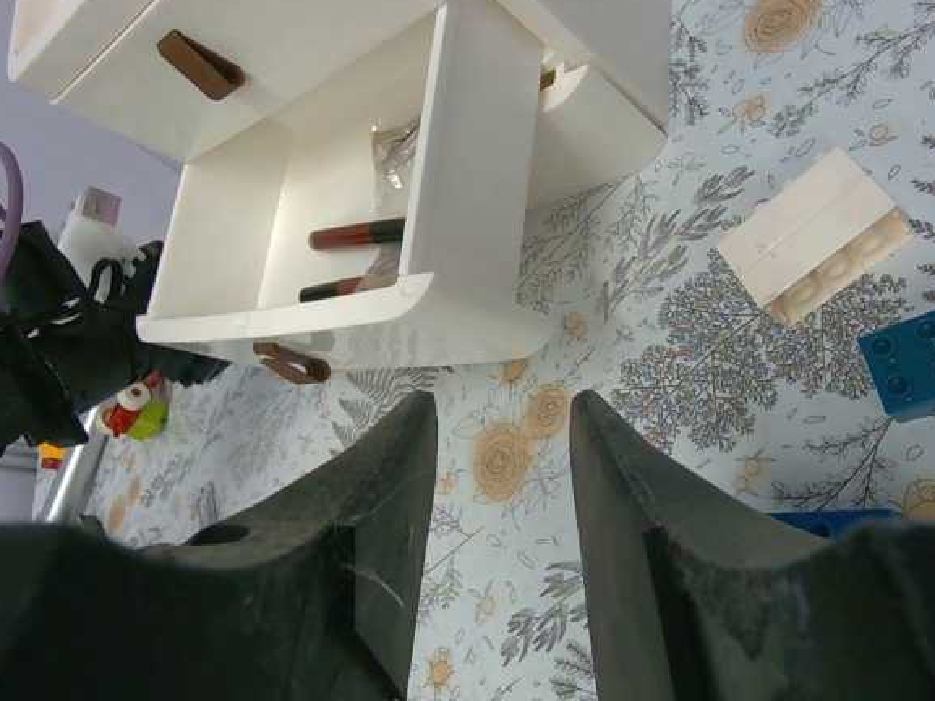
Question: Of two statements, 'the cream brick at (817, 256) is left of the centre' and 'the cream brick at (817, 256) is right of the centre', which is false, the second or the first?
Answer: the first

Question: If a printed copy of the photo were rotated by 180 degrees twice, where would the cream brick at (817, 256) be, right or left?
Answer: right

